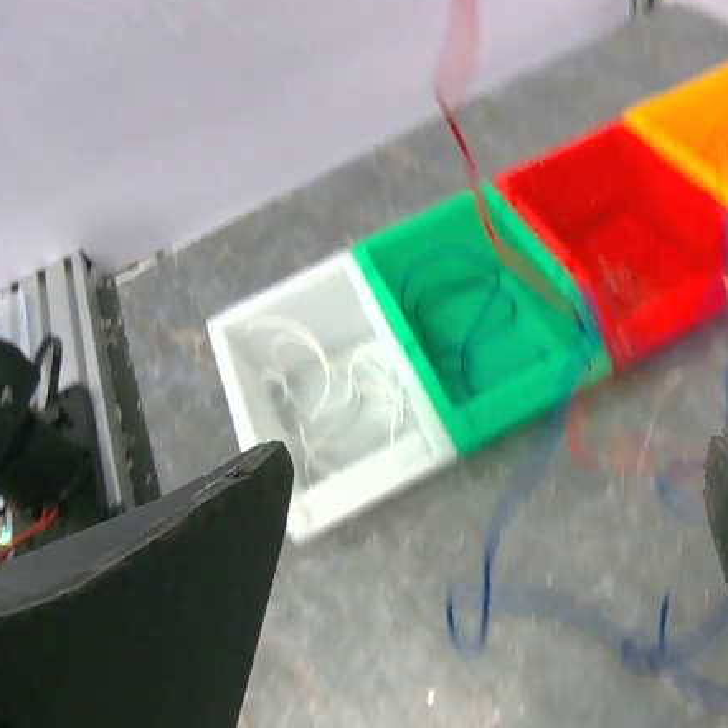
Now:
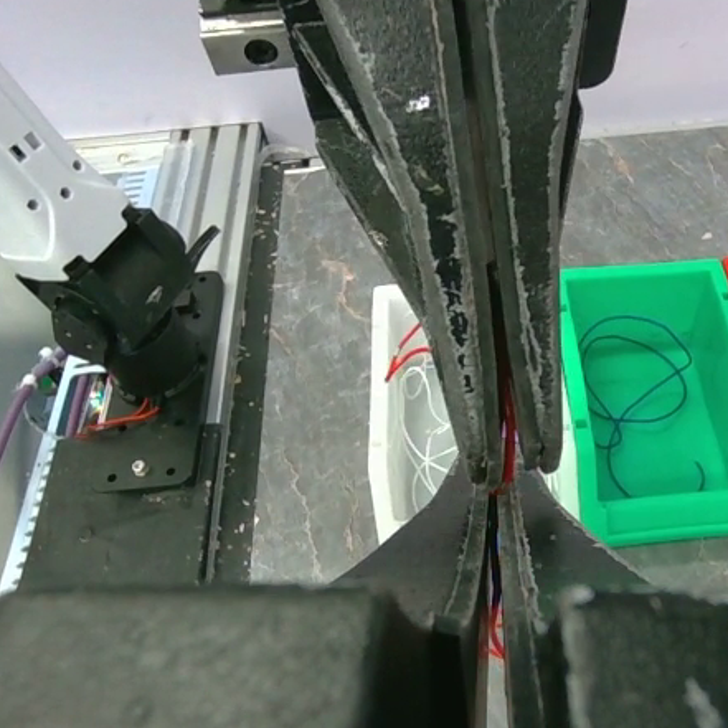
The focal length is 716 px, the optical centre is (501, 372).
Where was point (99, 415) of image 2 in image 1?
[7, 543]
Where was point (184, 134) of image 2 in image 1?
[13, 287]
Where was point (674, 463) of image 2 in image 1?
[522, 361]
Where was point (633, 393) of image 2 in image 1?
[468, 320]
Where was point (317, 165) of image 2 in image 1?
[145, 266]
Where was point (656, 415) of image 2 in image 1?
[494, 329]
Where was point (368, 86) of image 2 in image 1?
moved
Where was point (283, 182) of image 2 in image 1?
[118, 291]
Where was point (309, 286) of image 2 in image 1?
[166, 361]
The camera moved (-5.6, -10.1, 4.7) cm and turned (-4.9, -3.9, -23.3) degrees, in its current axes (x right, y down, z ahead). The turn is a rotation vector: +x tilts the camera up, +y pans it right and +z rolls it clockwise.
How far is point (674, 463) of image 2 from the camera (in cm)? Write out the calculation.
Match in image 1: (522, 361)
Lens distortion: small
Without the rotation = (522, 361) rotated by (4.9, 3.9, 23.3) degrees = (585, 320)
Parallax in y = 320 - 463 = -143 px
Pixels from centre = 320 - 372 = -52 px
Depth = (focal length · move down - pixels from centre · move ahead) / parallax = (716 · (-10.1) - (-52) · 4.7) / (-143) = (-7231.6 - (-244.4)) / (-143) = -6987.2 / (-143) = 48.9 cm
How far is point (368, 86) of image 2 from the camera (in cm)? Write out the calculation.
Match in image 1: it moved, so can't triangulate
Estimated depth ≈ 8.7 cm
